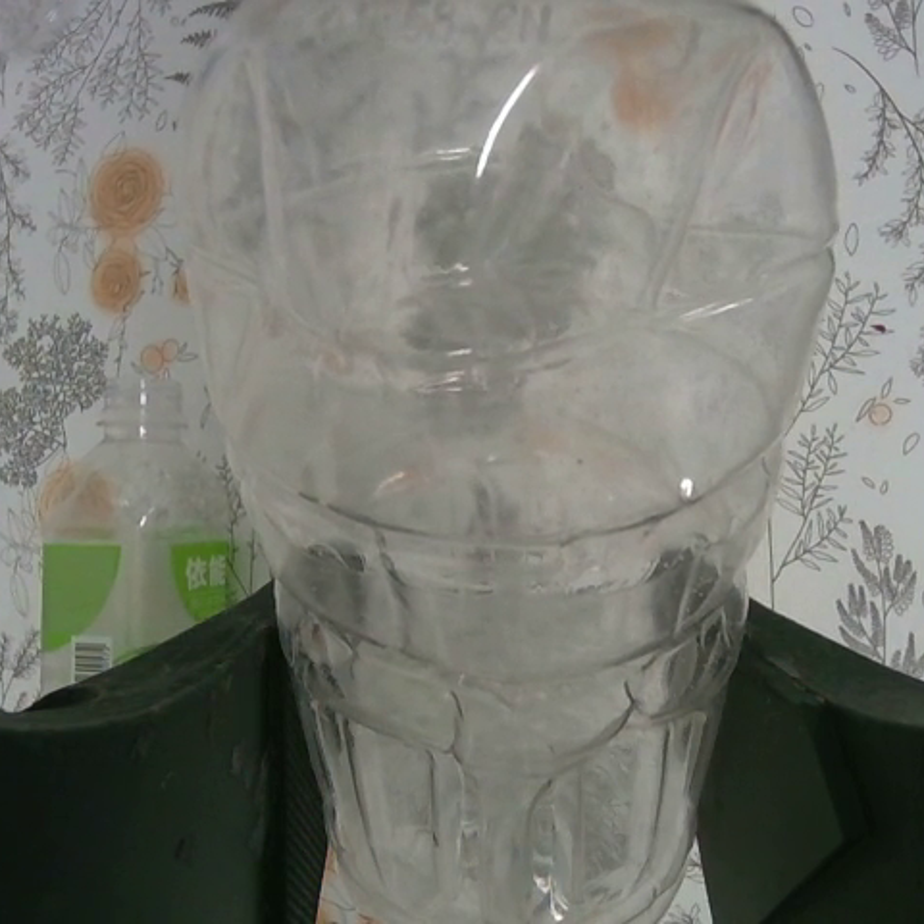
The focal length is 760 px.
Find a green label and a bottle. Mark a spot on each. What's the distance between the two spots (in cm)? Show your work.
Green label: pixel (79, 572), depth ≈ 27.3 cm
Bottle: pixel (131, 514), depth ≈ 28.6 cm
Difference in the image plane ≈ 2.4 cm
Depth difference = 28.6 - 27.3 = 1.3 cm
Distance = √(difference in the image plane² + depth difference²) = √(2.4² + 1.3²) = 2.7 cm
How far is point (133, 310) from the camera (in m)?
0.341
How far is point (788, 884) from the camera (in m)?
0.078
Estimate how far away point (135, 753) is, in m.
0.065
